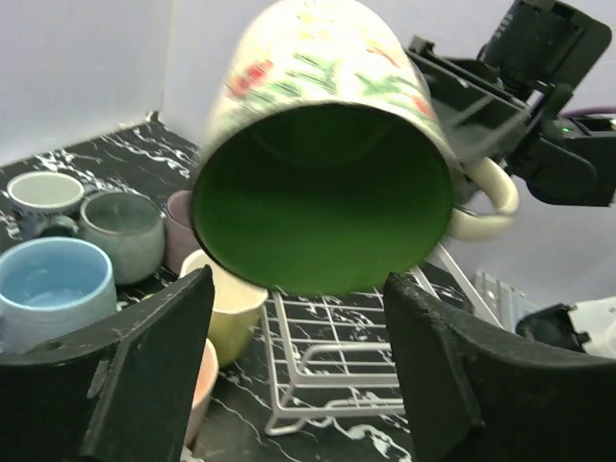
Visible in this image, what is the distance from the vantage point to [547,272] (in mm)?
662

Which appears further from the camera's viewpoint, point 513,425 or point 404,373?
point 404,373

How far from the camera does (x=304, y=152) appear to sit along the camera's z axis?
0.20 metres

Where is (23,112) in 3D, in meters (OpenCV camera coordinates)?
(-0.415, -0.182, 0.558)

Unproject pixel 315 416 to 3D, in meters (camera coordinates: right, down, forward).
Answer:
(0.015, 0.187, 0.384)

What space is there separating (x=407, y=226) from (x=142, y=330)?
0.12 meters

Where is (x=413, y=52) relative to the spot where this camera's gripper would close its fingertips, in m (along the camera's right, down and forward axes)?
(0.077, -0.140, 0.102)

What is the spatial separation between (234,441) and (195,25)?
0.71m

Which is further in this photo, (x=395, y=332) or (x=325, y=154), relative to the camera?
(x=325, y=154)

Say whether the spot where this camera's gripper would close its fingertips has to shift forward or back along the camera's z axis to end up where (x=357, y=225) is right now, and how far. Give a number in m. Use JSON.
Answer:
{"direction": "forward", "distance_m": 0.032}

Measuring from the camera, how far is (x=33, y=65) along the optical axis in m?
0.54

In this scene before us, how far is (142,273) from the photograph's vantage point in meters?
0.43

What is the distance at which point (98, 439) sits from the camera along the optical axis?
0.07m

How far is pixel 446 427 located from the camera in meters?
0.09

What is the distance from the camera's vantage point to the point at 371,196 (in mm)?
186

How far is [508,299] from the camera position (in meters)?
0.67

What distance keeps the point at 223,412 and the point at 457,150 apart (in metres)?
0.32

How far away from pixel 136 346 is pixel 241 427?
0.32 metres

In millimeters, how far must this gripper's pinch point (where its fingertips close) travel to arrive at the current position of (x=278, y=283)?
17

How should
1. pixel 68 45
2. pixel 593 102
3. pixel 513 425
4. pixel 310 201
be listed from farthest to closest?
pixel 68 45, pixel 593 102, pixel 310 201, pixel 513 425

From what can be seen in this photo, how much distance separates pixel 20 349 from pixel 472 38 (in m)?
0.66

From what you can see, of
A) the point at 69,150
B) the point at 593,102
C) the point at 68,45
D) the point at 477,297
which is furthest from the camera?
the point at 69,150

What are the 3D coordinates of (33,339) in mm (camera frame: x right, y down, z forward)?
(-223, 88, 311)

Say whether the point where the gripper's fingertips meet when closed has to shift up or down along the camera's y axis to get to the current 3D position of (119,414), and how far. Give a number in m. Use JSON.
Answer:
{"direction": "down", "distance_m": 0.019}

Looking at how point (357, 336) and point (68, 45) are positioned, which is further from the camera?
point (68, 45)

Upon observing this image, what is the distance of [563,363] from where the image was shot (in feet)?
0.20

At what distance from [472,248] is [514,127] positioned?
1.742ft
